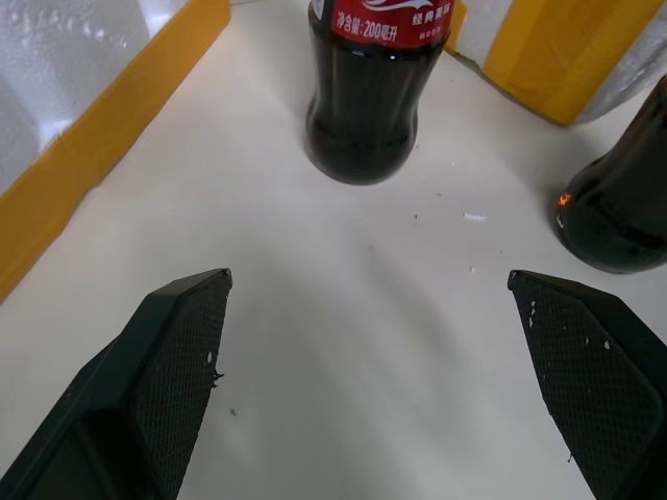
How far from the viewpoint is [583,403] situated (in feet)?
0.242

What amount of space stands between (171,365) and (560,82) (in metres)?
0.238

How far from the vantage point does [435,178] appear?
219mm

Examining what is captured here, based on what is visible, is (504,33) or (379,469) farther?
(504,33)

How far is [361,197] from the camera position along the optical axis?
210 millimetres

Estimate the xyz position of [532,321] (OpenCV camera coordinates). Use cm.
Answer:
(4.6, 1.6, 9.4)

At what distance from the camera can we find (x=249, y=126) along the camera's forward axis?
229 millimetres

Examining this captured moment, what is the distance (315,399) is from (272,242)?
0.242 ft

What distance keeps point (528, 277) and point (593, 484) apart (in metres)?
0.044

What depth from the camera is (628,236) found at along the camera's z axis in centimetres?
17.6

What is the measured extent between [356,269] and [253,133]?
3.88 inches

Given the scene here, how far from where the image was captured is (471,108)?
247mm

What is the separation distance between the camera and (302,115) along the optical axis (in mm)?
235

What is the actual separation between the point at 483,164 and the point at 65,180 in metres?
0.210

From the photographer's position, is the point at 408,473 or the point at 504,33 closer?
the point at 408,473

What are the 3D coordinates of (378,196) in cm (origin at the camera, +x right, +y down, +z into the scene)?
(2.3, -2.9, 21.1)

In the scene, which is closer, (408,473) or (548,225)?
(408,473)

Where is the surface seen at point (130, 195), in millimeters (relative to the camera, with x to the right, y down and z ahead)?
(-100, -28, 201)

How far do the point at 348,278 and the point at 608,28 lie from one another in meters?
0.166

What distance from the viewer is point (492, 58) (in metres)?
0.239

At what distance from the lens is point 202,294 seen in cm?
8.5
